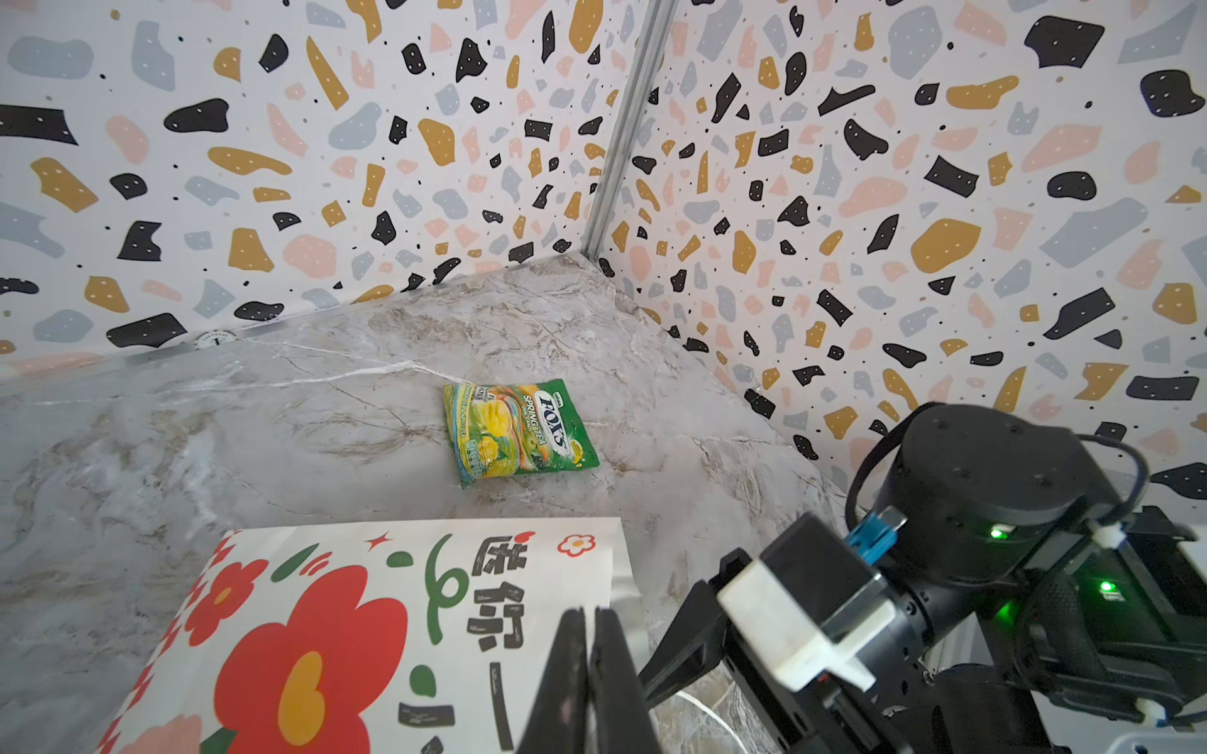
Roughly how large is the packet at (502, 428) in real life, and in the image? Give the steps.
Physical span ≈ 16.5 cm
Opposite edges: (450, 436), (579, 417)
Apparent span = √((579 - 450)² + (436 - 417)²) = 130 px
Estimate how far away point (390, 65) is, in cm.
44.8
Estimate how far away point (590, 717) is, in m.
0.072
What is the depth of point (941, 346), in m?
0.552
